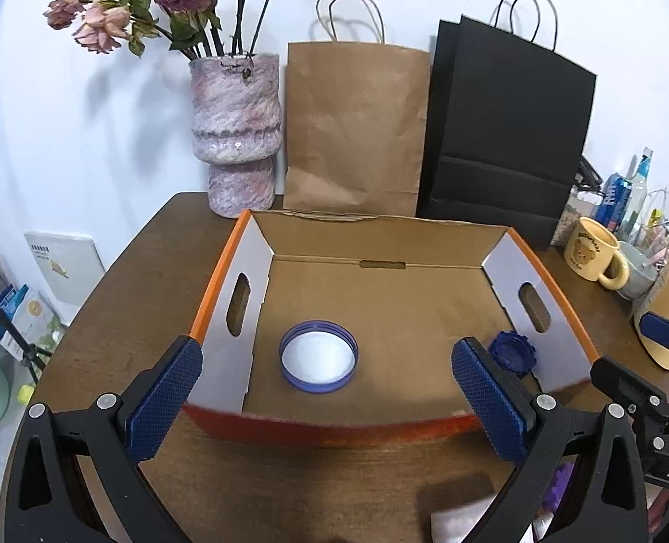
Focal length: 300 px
Depth to the spot at pixel (398, 230), please. -> It's roughly 13.1in from the lens.
What's the distance from my viewpoint to the spot at pixel (388, 479)? -> Maybe 6.9in.
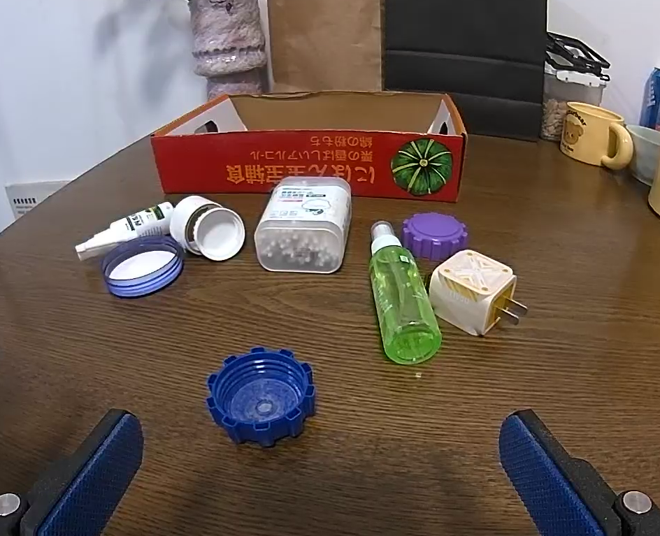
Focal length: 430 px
Depth to the spot at pixel (466, 220), please. -> It's roughly 14.9in from the lens.
What's the distance from my viewpoint to the spot at pixel (359, 194)? -> Maybe 16.7in.
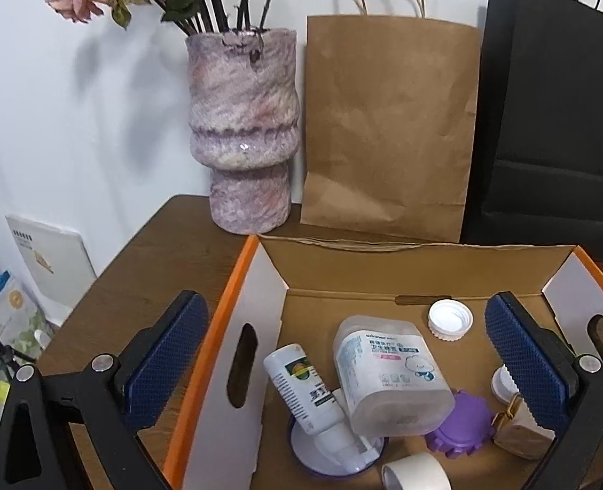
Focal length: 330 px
Depth to the spot at pixel (96, 70), please. -> It's roughly 16.6in from the lens.
What's the distance from my viewpoint to the spot at pixel (148, 24)? -> Maybe 14.5in.
